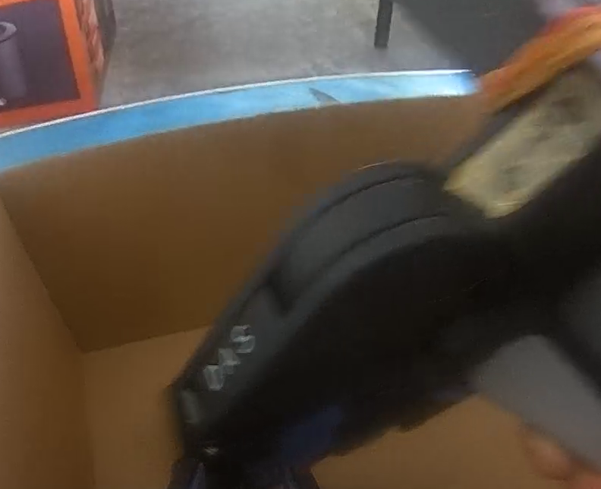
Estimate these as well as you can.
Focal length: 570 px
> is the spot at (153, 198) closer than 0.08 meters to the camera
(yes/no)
No
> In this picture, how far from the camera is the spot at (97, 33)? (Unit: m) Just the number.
1.191
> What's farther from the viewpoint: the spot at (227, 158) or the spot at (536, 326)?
spot at (227, 158)
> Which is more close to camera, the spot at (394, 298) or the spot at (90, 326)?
spot at (394, 298)
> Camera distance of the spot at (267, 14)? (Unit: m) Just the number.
1.512
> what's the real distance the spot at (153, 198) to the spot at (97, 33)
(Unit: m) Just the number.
1.170
